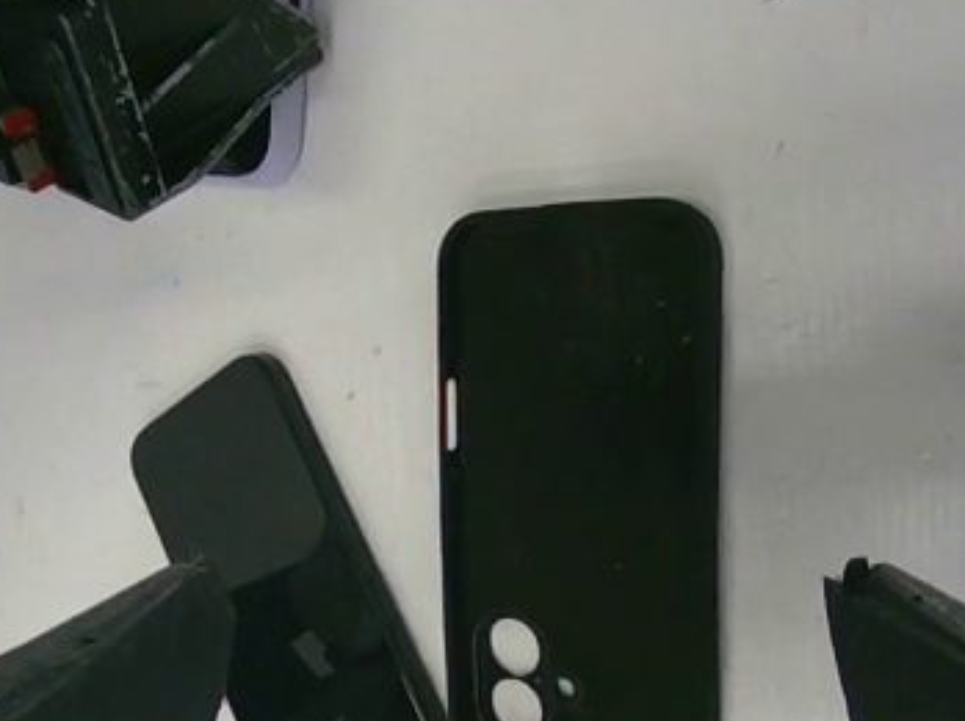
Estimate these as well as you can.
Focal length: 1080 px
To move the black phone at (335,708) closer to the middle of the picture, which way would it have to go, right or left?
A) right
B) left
A)
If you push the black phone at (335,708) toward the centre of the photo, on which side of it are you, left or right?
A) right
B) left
B)
